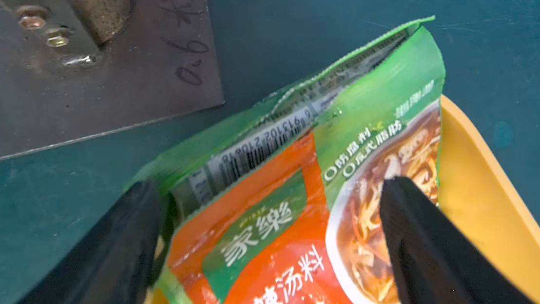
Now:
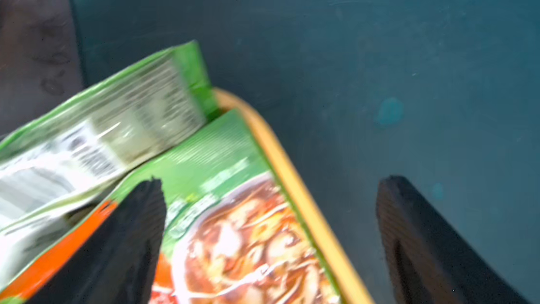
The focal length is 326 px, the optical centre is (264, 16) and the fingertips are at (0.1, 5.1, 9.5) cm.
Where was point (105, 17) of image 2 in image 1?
[237, 11]
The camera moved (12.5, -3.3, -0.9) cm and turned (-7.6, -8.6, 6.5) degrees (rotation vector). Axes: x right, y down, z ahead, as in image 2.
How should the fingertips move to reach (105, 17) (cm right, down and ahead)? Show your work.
Match in image 1: (237, 11)
Lens distortion: small
Corrected for the turn = (237, 11) rotated by (7.6, 8.6, -6.5) degrees = (283, -32)
Shift in x = 283 - 105 = 178 px
Pixels from centre = 283 - 264 = 19 px
Depth = (focal length * move right - pixels from centre * move ahead) / shift = (326 * 12.5 - 19 * (-0.9)) / 178 = (4075 - (-17.1)) / 178 = 4092.1 / 178 = 23.0 cm
Right of the camera = (x - centre x) * depth / focal length = (105 - 264) * 23.0 / 326 = -11.2 cm
Down from the camera = (y - centre y) * depth / focal length = (17 - 16) * 23.0 / 326 = 0.1 cm
From the fingertips = (right, down, depth) - fingertips = (-11.2, 0.1, 23.0) - (0.1, 5.1, 9.5) = (-11.3, -5.0, 13.5) cm
Would closing now pinch that exact spot? no
